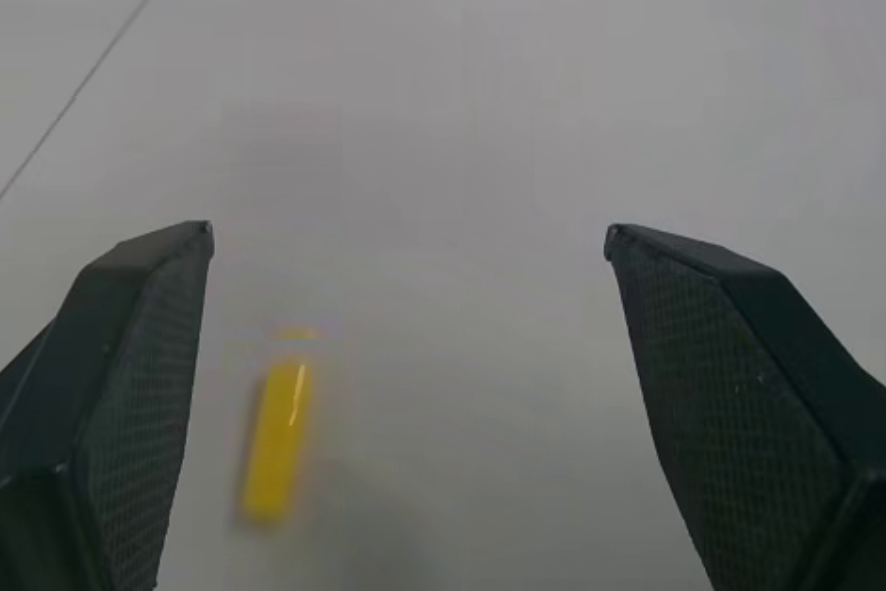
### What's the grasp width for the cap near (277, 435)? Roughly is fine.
1 centimetre.

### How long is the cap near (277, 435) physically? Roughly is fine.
4 centimetres.

